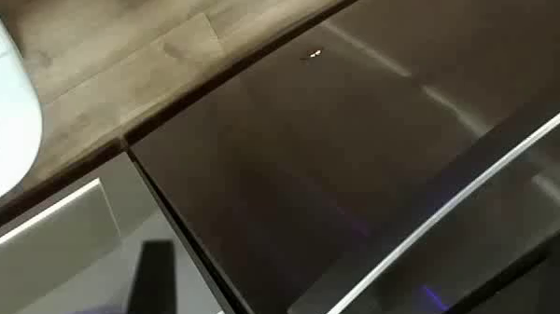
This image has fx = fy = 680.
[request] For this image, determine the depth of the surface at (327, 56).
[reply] 91.6 centimeters
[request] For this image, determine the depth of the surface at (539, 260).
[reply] 41.4 centimeters
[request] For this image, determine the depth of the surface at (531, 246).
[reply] 42.0 centimeters
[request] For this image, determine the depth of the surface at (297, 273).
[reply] 55.1 centimeters
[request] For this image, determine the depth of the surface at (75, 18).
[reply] 108.9 centimeters
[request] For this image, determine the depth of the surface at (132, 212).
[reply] 79.5 centimeters
